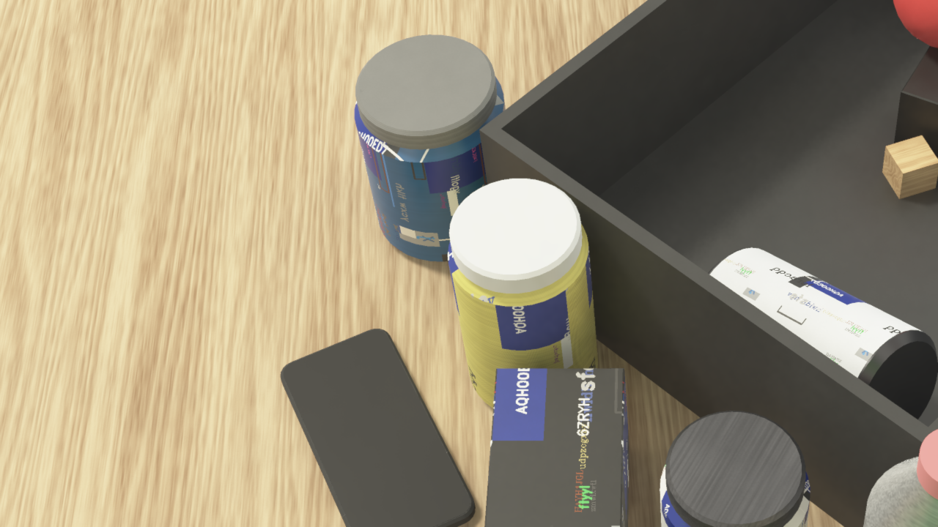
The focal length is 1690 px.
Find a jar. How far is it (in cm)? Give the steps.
Pixel: (521, 281)
Edge pixels: (504, 180), (539, 368)
Span in pixels = sqrt((539 - 504)**2 + (368 - 180)**2) = 191 px
True span ~ 10.2 cm
Depth = focal length * true span / span in pixels = 1690 * 10.2 / 191 = 90.3 cm
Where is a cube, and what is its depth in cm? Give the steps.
Pixel: (910, 167)
Edge pixels: (902, 141), (918, 192)
Span in pixels = sqrt((918 - 902)**2 + (192 - 141)**2) = 53 px
True span ~ 3.2 cm
Depth = focal length * true span / span in pixels = 1690 * 3.2 / 53 = 102.0 cm
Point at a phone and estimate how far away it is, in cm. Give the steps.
Pixel: (375, 436)
Edge pixels: (320, 468), (431, 418)
Span in pixels = sqrt((431 - 320)**2 + (468 - 418)**2) = 122 px
True span ~ 6.7 cm
Depth = focal length * true span / span in pixels = 1690 * 6.7 / 122 = 92.8 cm
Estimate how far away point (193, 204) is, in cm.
107.2
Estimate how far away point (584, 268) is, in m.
0.869
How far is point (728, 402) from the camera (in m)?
0.895
